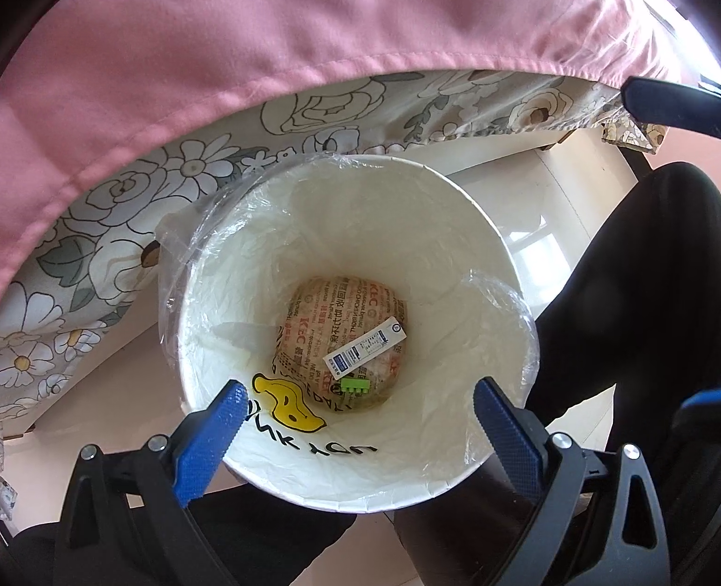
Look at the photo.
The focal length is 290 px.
(1) Quick one: depth of the white milk carton at pixel (365,344)?
Solution: 402 millimetres
(2) Quick one: depth of the round white plastic-lined bin at pixel (481,283)?
Solution: 193 millimetres
(3) Quick one: depth of the spot at (323,480)?
Solution: 178 millimetres
(4) Quick one: depth of the spot at (382,499)?
Solution: 155 millimetres
(5) Quick one: depth of the spot at (314,469)?
Solution: 193 millimetres
